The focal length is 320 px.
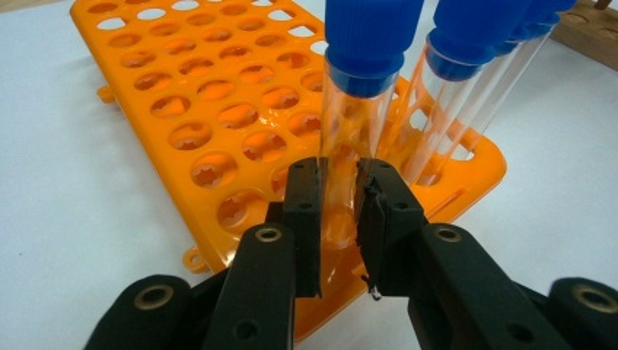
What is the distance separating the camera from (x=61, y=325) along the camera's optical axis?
0.431ft

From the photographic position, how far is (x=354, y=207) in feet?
0.29

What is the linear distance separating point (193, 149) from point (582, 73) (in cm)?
30.6

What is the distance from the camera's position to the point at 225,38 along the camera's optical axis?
185mm

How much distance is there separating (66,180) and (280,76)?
0.438ft

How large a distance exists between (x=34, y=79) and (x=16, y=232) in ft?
0.43

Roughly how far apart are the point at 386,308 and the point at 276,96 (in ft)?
0.36

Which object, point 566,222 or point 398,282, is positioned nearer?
point 398,282

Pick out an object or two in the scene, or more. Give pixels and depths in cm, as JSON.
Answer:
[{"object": "upright tube", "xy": [350, 146], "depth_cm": 7.1}]

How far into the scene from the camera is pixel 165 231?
0.16 metres

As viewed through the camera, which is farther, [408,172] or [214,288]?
[408,172]

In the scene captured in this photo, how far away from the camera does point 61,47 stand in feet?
0.83

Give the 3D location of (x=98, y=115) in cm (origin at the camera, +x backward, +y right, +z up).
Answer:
(-20.7, -13.9, 4.0)

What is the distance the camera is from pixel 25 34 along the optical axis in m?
0.26

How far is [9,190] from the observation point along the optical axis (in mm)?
170

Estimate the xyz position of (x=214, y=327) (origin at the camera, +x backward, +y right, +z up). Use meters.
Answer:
(-0.049, -0.015, -0.023)

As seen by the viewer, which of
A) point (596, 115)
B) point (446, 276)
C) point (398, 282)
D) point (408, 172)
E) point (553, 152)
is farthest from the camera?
point (596, 115)

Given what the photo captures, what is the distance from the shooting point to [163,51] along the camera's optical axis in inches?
6.79
